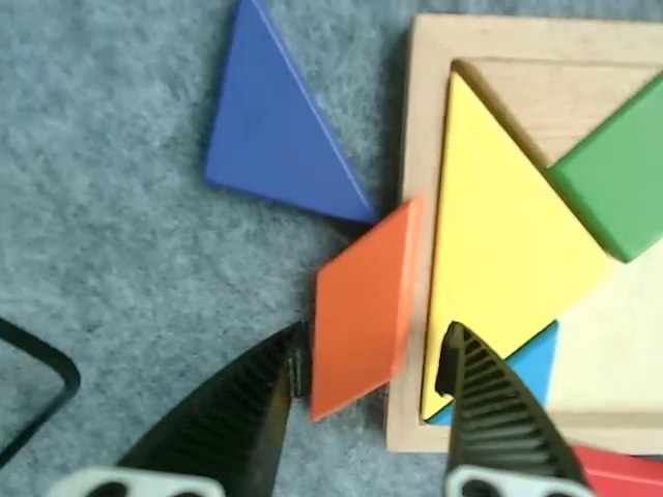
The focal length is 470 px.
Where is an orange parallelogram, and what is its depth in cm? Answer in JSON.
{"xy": [363, 300], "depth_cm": 11.8}
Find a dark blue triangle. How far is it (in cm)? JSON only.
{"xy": [275, 136], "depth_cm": 11.3}
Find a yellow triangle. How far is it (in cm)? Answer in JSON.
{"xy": [497, 250], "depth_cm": 12.2}
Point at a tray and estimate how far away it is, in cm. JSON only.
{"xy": [414, 124], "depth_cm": 11.3}
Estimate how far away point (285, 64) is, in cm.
10.8
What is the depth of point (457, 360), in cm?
10.6
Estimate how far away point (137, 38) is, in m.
0.114
